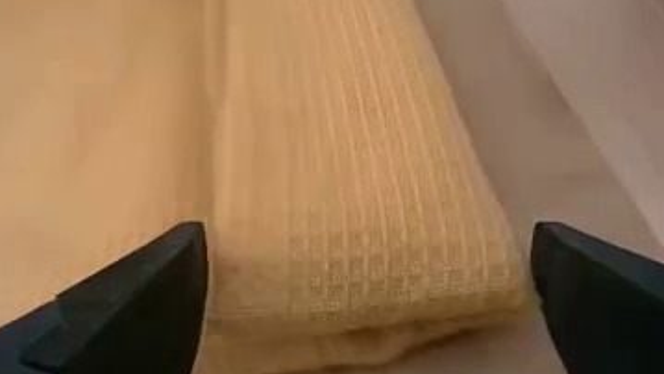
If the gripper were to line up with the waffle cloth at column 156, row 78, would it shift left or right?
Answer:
left
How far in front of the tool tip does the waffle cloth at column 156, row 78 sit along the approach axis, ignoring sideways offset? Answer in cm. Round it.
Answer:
8
